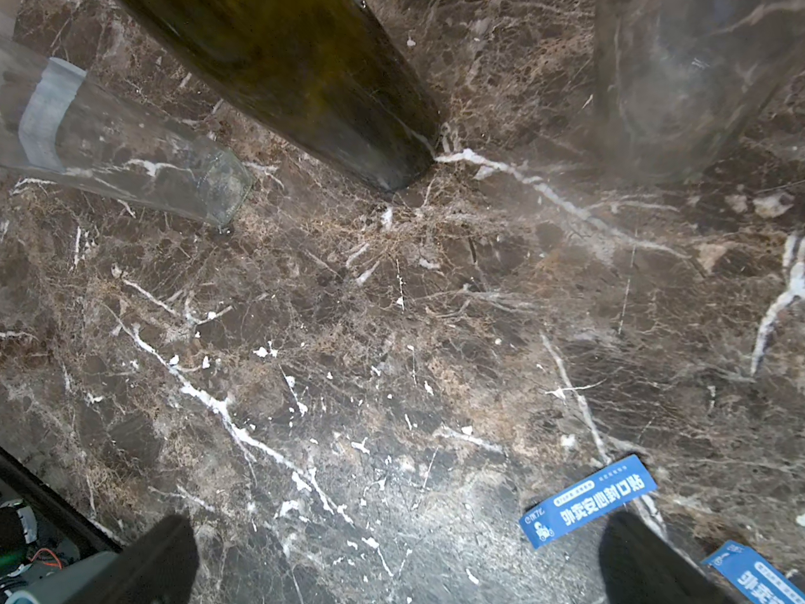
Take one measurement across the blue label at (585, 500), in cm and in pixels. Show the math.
Physical span ≈ 7.8 cm
Edges: (524, 531), (647, 470)
Apparent span = √((647 - 524)² + (531 - 470)²) = 137 px
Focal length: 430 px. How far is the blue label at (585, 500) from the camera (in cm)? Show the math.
Depth = focal length × physical span / apparent span = 430 × 7.8 / 137 = 24.5 cm
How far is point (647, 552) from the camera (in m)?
0.080
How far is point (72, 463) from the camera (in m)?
0.443
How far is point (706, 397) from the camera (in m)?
0.230
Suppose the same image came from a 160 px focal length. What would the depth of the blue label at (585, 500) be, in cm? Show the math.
Depth = focal length × physical span / apparent span = 160 × 7.8 / 137 = 9.1 cm
